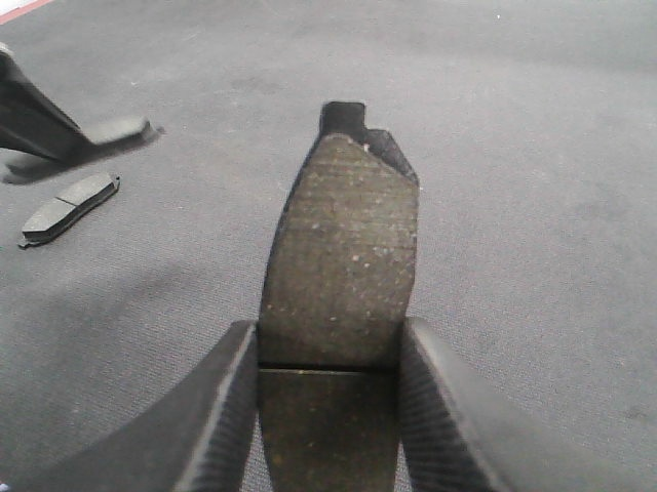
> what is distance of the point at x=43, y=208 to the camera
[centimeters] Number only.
48.7
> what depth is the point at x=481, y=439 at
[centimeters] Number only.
7.0
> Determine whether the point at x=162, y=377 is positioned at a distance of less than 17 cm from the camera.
No
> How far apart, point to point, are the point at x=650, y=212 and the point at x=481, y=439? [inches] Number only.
19.7
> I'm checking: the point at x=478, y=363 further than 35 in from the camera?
No
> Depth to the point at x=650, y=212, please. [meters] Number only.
0.481
